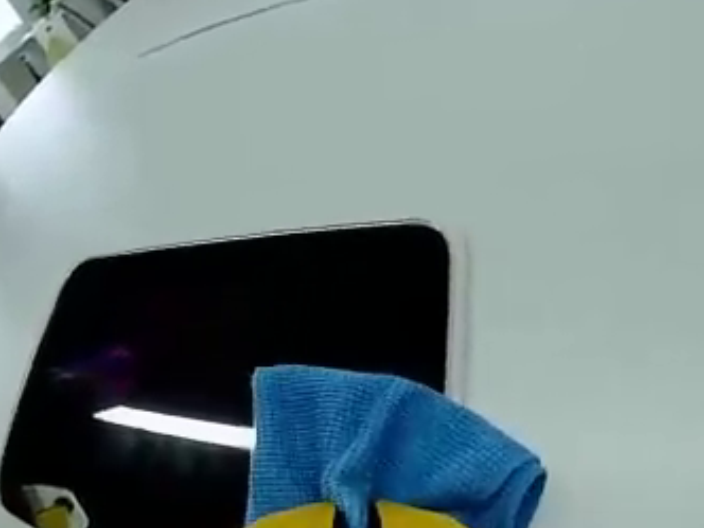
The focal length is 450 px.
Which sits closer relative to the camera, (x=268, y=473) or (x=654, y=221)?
(x=268, y=473)

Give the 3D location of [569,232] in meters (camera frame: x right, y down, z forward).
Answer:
(0.088, -0.014, 0.166)

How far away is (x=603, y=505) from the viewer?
0.106 m

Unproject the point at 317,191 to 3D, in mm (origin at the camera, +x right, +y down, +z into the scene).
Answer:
(-17, -36, 219)

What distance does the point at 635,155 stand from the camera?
0.590 ft

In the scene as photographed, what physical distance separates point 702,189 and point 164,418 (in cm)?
26.0

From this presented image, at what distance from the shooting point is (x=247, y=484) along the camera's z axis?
0.456 ft

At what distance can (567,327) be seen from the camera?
143 millimetres

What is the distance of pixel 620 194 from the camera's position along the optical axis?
0.170 meters

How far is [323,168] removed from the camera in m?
0.229

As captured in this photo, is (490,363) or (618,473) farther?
(490,363)

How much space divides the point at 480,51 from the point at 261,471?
0.270 meters

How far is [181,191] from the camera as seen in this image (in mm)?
257

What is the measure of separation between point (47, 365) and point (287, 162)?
7.05 inches

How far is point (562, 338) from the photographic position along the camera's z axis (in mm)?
142

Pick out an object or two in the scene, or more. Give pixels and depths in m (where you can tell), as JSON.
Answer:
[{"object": "mirror", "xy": [244, 350]}, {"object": "blue cleaning cloth", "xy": [382, 448], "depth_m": 0.109}]

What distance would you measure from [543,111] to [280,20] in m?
0.296

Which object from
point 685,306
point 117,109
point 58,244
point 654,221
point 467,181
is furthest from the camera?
point 117,109
